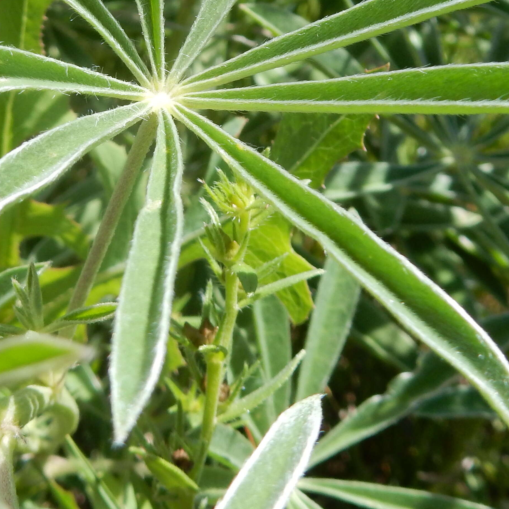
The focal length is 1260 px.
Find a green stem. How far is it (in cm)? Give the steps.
Location: (113, 211)
Edge pixels: (69, 311), (154, 116)
Apparent span = √((154 - 69)² + (311 - 116)²) = 213 px
Physical span ≈ 2.0 cm
Depth = focal length × physical span / apparent span = 1260 × 2.0 / 213 = 11.8 cm
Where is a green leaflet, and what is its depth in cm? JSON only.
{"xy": [468, 93], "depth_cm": 11.1}
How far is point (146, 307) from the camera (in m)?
0.103
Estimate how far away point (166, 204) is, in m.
0.114
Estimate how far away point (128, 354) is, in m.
0.098
